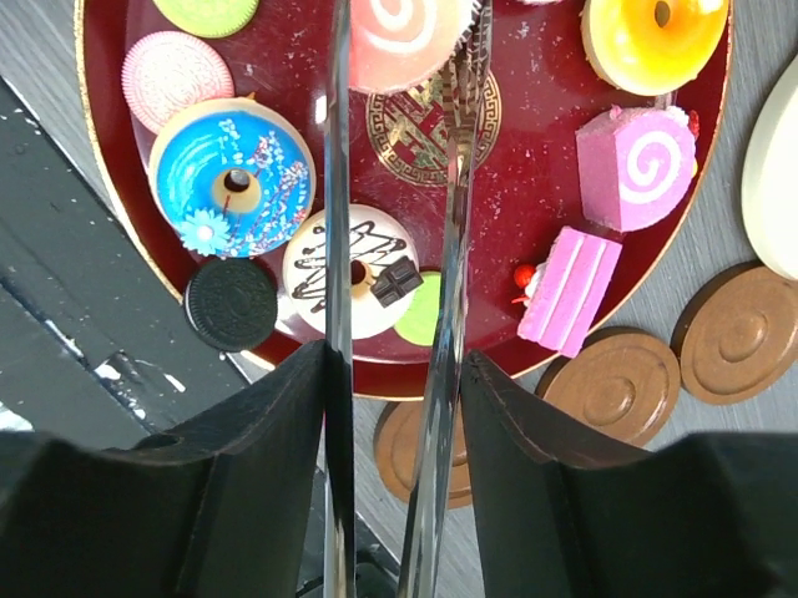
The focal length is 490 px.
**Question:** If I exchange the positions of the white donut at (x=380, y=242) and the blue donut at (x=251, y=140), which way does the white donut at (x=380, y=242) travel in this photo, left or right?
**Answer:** left

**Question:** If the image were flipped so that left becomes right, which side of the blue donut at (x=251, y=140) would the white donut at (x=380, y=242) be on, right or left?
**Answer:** left

